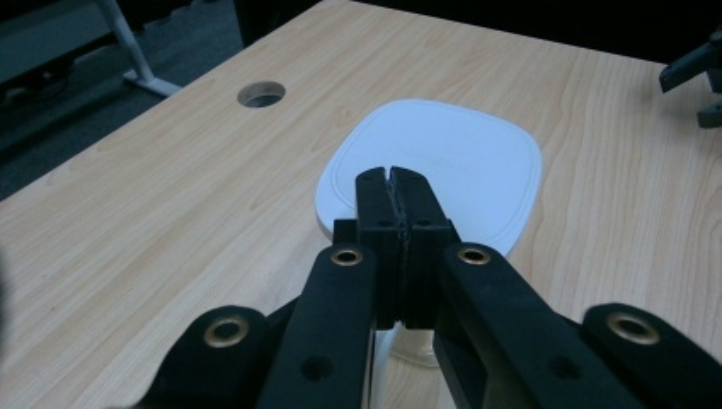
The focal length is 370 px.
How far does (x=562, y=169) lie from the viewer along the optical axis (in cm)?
29.8

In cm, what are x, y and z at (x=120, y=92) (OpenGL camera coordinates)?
(-105.6, 49.0, -160.6)

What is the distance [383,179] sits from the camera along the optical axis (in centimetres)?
11.2

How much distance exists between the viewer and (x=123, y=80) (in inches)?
65.28

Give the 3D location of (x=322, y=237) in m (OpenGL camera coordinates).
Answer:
(-0.027, -0.023, -0.260)

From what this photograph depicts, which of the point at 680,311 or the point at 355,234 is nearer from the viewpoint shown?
the point at 355,234

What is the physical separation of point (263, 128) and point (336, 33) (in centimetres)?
20.4

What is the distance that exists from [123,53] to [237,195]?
203.3 centimetres

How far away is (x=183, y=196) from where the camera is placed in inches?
11.44

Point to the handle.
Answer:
(382, 365)

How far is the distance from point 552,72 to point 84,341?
1.537ft

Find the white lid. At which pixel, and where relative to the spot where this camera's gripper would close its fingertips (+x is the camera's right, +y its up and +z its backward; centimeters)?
[460, 162], offset (2.5, 1.7, -1.7)

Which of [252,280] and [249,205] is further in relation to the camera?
[249,205]

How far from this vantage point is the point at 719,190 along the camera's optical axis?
0.281 m

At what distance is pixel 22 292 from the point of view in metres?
0.239

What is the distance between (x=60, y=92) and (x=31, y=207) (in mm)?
1780

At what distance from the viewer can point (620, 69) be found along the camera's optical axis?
1.309 feet

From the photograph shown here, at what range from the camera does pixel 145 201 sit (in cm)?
28.8

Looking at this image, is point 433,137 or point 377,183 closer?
point 377,183
